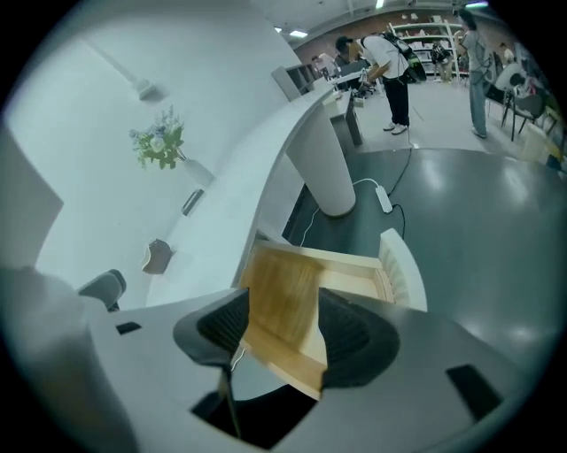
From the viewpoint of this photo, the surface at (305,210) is 118.0 cm away.
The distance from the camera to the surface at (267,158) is 24.0 cm.
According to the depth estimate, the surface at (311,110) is 32.8 cm from the camera.
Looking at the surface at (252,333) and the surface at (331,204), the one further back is the surface at (331,204).
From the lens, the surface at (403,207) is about 67.8 cm away.
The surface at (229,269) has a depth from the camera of 13.3 cm.
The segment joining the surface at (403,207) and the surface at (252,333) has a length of 100.7 cm.
